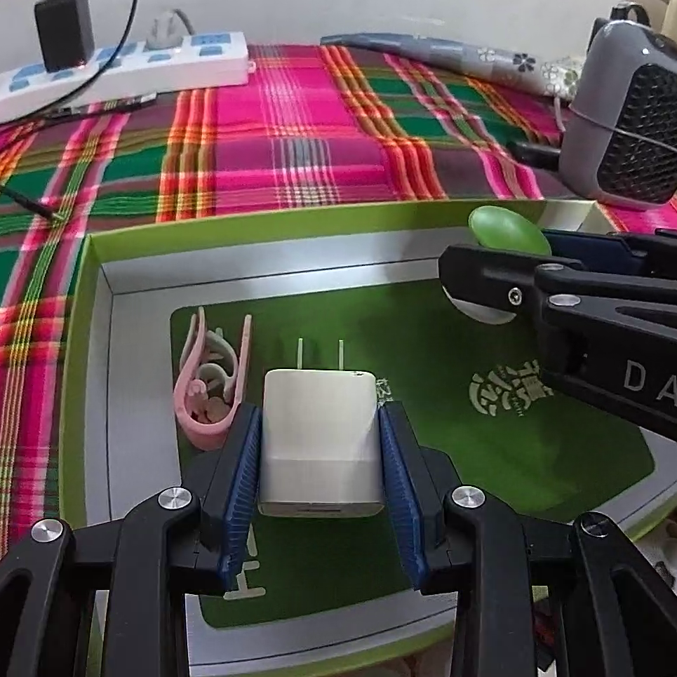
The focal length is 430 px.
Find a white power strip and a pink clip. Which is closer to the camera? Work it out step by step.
White power strip: at (210, 59), depth ≈ 28.4 cm
Pink clip: at (198, 372), depth ≈ 13.3 cm
Depths: 13.3 < 28.4
Closer: pink clip
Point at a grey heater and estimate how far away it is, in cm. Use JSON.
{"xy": [638, 116], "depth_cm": 19.1}
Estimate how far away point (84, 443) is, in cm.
11.0
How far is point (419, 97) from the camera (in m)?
0.32
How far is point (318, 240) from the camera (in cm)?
17.1
